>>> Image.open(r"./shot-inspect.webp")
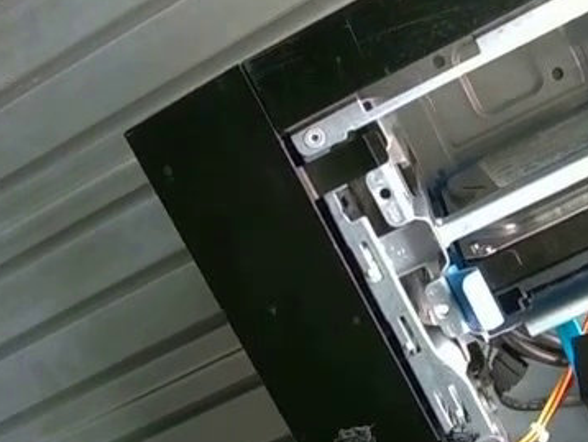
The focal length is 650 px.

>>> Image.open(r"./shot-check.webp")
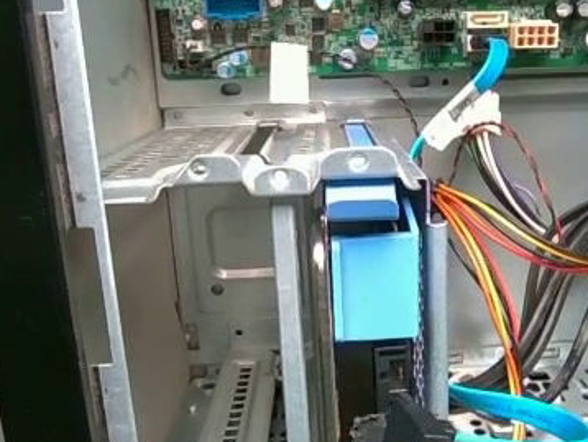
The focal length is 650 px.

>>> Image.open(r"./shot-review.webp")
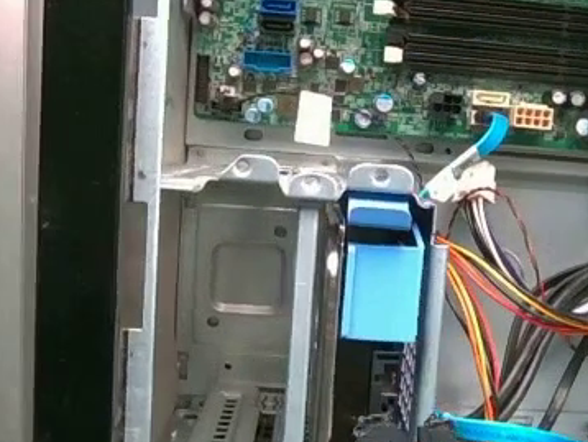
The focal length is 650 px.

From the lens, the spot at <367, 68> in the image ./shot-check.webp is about 28 centimeters away.
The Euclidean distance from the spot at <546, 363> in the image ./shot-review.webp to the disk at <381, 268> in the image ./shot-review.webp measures 21 centimeters.
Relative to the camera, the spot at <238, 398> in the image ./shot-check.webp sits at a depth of 29 centimeters.
